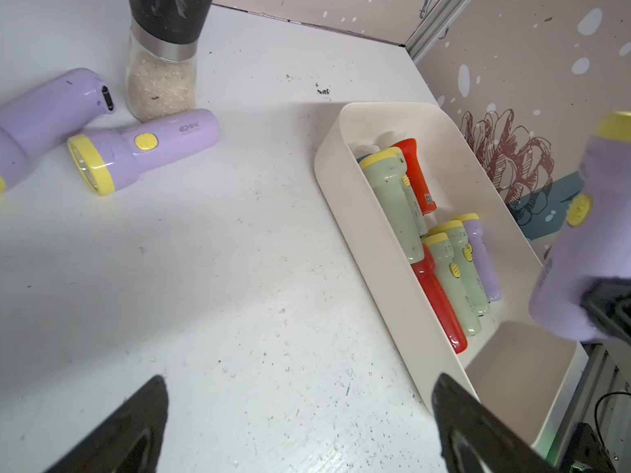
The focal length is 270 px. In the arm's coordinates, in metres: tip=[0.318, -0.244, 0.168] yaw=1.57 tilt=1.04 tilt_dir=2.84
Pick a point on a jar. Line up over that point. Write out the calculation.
Jar: pixel (168, 15)
Where the gripper would land: (209, 388)
Offset right in the picture ≈ -0.084 m
Offset up in the picture ≈ 0.213 m
Picture right, in the arm's axes = (cos(yaw), sin(yaw)) = (cos(1.57), sin(1.57)) = (0.001, 1.000)
Picture up, in the arm's axes = (-sin(yaw), cos(yaw)) = (-1.000, 0.001)
Move = offset right × picture right + offset up × picture up = -0.084 × (0.001, 1.000) + 0.213 × (-1.000, 0.001) = (-0.213, -0.084) m
Goal = tip + move = (0.318, -0.244) + (-0.213, -0.084) = (0.105, -0.328) m
Distance to move = √((-0.213)² + (-0.084)²) = 0.229 m
Lined up to begin with (within 0.02 m)? 0.229 ≥ 0.02, so no
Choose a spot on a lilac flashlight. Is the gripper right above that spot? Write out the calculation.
Lilac flashlight: pixel (112, 155)
Where the gripper would land: (209, 388)
Offset right in the picture ≈ -0.104 m
Offset up in the picture ≈ 0.145 m
Picture right, in the arm's axes = (cos(yaw), sin(yaw)) = (cos(1.57), sin(1.57)) = (0.001, 1.000)
Picture up, in the arm's axes = (-sin(yaw), cos(yaw)) = (-1.000, 0.001)
Move = offset right × picture right + offset up × picture up = -0.104 × (0.001, 1.000) + 0.145 × (-1.000, 0.001) = (-0.145, -0.104) m
Goal = tip + move = (0.318, -0.244) + (-0.145, -0.104) = (0.173, -0.348) m
Distance to move = √((-0.145)² + (-0.104)²) = 0.178 m
Lined up (within 0.02 m)? 0.178 ≥ 0.02, so no
